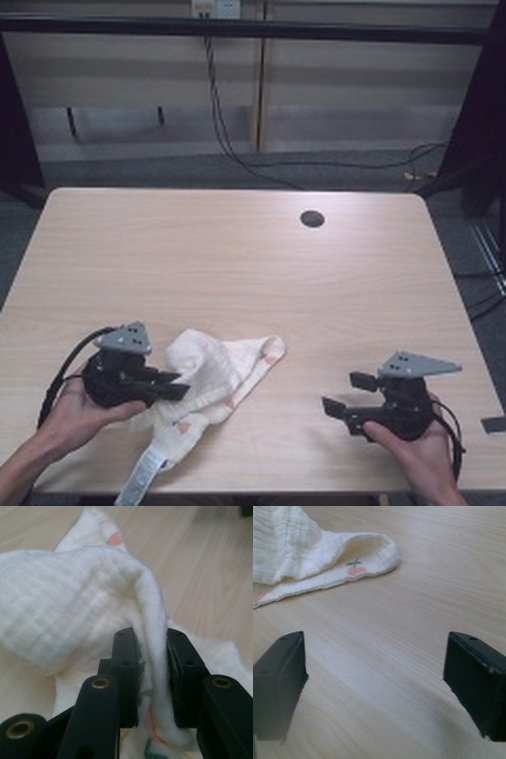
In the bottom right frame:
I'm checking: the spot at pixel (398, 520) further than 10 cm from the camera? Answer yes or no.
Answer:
Yes
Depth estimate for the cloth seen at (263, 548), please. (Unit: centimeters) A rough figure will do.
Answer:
Approx. 21 cm
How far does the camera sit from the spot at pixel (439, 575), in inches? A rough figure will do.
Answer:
Approx. 7 in
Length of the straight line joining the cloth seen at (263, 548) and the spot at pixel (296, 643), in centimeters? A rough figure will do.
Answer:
Approx. 18 cm
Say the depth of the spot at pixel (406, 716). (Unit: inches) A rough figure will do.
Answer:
Approx. 5 in
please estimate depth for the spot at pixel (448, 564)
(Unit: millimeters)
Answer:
Approx. 195 mm
